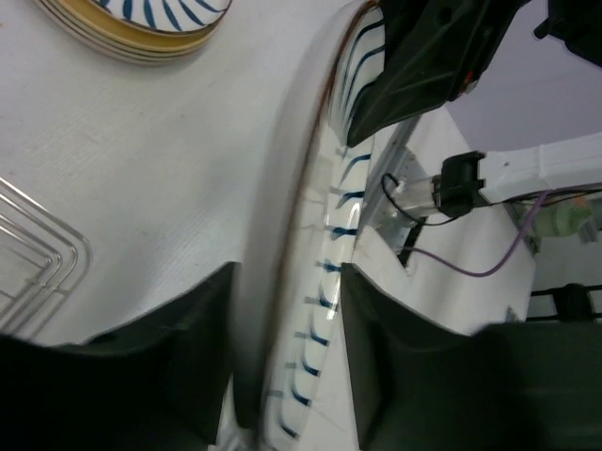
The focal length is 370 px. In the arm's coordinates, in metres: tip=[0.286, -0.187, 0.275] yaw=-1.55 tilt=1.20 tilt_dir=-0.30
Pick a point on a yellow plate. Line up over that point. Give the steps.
Yellow plate: pixel (155, 41)
Spot straight below the gripper: (121, 292)
Offset right in the image: about -0.003 m
Offset up in the image: about 0.245 m
Image right, in the arm's axes = (cos(yaw), sin(yaw)) = (cos(-1.55), sin(-1.55)) = (0.021, -1.000)
Image up, in the arm's axes = (-sin(yaw), cos(yaw)) = (1.000, 0.021)
Move = offset right * image right + offset up * image up = -0.003 * (0.021, -1.000) + 0.245 * (1.000, 0.021) = (0.245, 0.008) m
Goal = tip + move = (0.286, -0.187) + (0.245, 0.008) = (0.531, -0.179) m
Length of the move = sqrt(0.245^2 + 0.008^2) = 0.245 m
Already lined up (within 0.02 m)? 0.245 >= 0.02, so no
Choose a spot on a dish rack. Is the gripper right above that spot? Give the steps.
Dish rack: pixel (44, 254)
Spot straight below the gripper: (121, 292)
Offset right in the image: about -0.067 m
Offset up in the image: about 0.031 m
Image right, in the arm's axes = (cos(yaw), sin(yaw)) = (cos(-1.55), sin(-1.55)) = (0.021, -1.000)
Image up, in the arm's axes = (-sin(yaw), cos(yaw)) = (1.000, 0.021)
Move = offset right * image right + offset up * image up = -0.067 * (0.021, -1.000) + 0.031 * (1.000, 0.021) = (0.030, 0.068) m
Goal = tip + move = (0.286, -0.187) + (0.030, 0.068) = (0.316, -0.119) m
Length of the move = sqrt(0.030^2 + 0.068^2) = 0.074 m
Lined up (within 0.02 m)? 0.074 >= 0.02, so no
